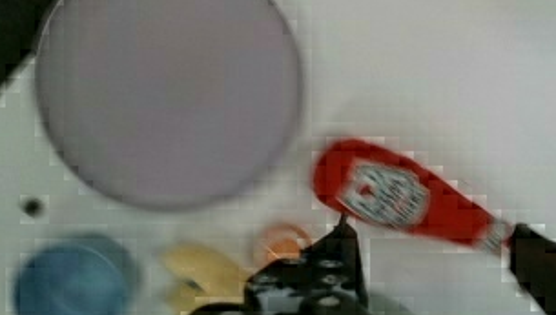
> Looking at this photo, what's the depth of the Ketchup seen at 396,197? (in mm)
503
> how far is the Ketchup seen at 396,197 from the spot at 374,148 in real life
(in mm)
51
> Can you tell how far the spot at 491,150 is from the camera? (in mm)
523
